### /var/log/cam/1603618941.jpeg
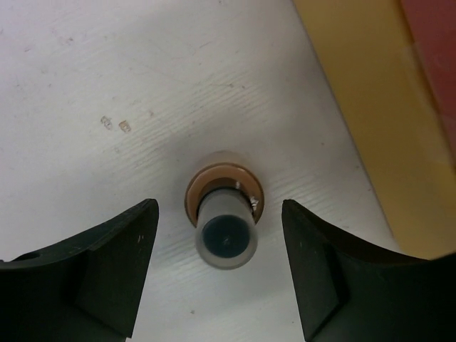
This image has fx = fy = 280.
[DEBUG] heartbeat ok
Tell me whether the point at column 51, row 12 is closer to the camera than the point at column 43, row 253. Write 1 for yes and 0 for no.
0
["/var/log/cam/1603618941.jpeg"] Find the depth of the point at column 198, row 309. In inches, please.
approx. 7.6 inches
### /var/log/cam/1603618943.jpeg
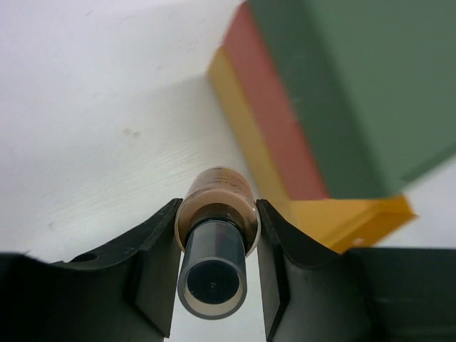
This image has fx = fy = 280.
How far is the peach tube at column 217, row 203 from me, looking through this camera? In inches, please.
approx. 4.5 inches
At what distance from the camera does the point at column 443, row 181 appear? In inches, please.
approx. 19.8 inches
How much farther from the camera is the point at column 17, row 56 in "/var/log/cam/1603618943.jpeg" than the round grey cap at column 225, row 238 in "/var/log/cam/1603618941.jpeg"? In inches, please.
9.3 inches
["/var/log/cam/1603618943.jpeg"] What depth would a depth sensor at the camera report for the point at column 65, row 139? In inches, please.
approx. 12.9 inches
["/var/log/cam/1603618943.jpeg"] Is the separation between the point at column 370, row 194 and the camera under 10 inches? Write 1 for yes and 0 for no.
1
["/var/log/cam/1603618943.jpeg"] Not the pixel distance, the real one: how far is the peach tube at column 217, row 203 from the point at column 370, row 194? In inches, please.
approx. 5.4 inches
